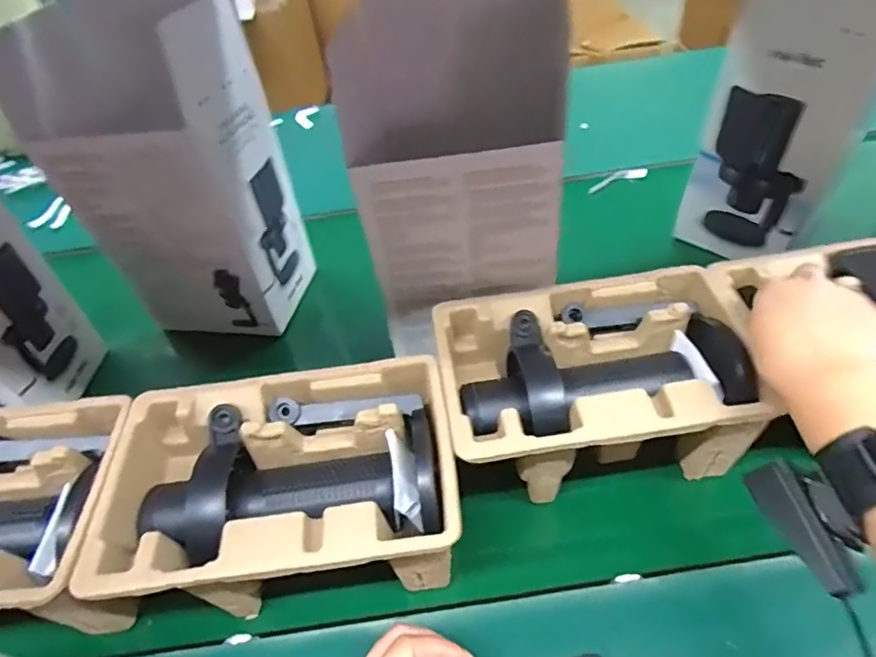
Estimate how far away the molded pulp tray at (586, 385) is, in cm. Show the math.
Edge pixels: (447, 414), (754, 367)
Actual size ≈ 24.8 cm
Size in pixels = √((754 − 447)² + (414 − 367)²) = 311 px
Focal length ≈ 540 px
Distance from the camera = focal length × actual size / size in pixels = 540 × 24.8 / 311 = 43.1 cm
